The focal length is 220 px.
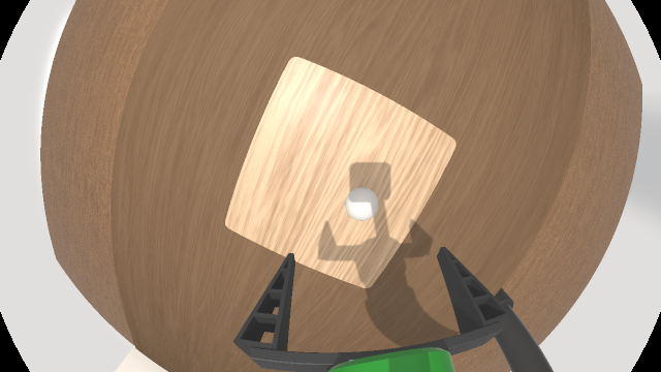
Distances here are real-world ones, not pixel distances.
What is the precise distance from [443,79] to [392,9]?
0.376 ft

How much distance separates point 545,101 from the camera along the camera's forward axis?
0.228 m

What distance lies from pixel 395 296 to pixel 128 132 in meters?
0.538

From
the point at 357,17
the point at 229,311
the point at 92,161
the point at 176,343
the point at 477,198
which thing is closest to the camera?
the point at 357,17

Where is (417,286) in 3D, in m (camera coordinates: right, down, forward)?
(0.142, 0.164, 0.313)

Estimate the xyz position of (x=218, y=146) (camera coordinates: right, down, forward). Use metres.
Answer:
(-0.151, -0.054, 0.267)

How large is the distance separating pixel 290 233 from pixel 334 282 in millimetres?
104

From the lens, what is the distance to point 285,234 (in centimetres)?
29.4

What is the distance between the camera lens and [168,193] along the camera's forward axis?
28.7 cm

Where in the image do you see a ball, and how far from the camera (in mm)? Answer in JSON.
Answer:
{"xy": [362, 204], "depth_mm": 239}

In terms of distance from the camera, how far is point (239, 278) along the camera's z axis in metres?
0.319

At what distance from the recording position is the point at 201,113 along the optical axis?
0.256m

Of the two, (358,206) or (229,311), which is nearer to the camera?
(358,206)

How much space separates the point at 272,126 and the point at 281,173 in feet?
0.196

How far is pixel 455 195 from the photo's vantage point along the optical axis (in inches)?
10.78

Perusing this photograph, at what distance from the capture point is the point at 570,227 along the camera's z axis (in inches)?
48.70

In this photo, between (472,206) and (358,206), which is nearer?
(358,206)

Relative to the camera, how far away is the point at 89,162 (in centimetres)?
121.8
